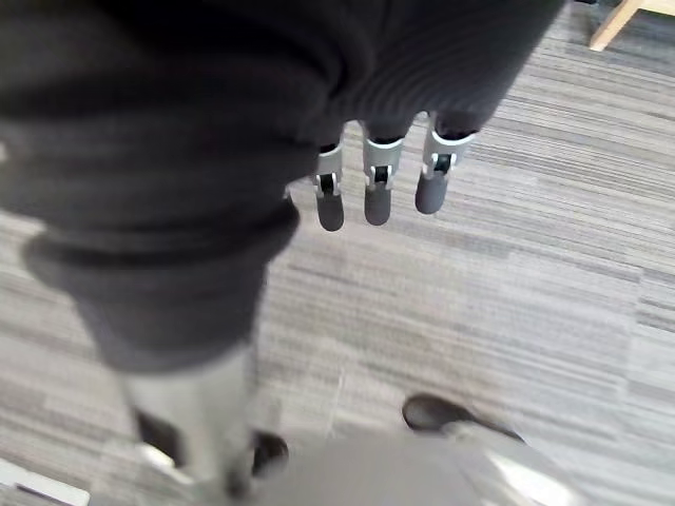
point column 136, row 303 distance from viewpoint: 2.5 in
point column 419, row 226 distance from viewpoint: 21.7 in
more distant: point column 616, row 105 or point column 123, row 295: point column 616, row 105
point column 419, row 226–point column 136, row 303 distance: 20.9 in
